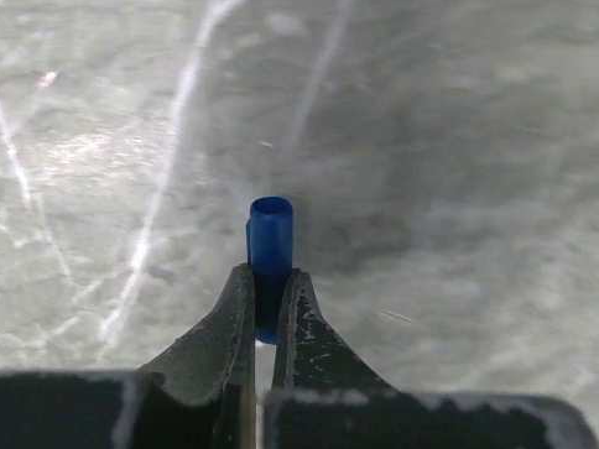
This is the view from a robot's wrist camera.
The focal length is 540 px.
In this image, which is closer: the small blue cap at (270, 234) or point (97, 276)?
The small blue cap at (270, 234).

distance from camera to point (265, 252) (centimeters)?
Approx. 13.6 centimeters.

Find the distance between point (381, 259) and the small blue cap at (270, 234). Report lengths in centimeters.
Approx. 4.3 centimeters.

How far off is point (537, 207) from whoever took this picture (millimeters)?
Approx. 157 millimeters.

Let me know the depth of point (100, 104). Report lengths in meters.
Approx. 0.133 meters.

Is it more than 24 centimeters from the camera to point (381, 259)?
No.

